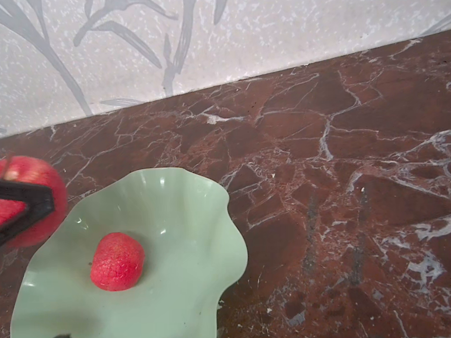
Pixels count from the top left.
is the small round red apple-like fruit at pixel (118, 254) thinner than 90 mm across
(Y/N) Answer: Y
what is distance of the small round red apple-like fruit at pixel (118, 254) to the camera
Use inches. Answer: 11.7
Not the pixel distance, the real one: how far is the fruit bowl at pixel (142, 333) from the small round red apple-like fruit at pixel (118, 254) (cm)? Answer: 7.4
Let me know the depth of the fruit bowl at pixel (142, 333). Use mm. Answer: 285
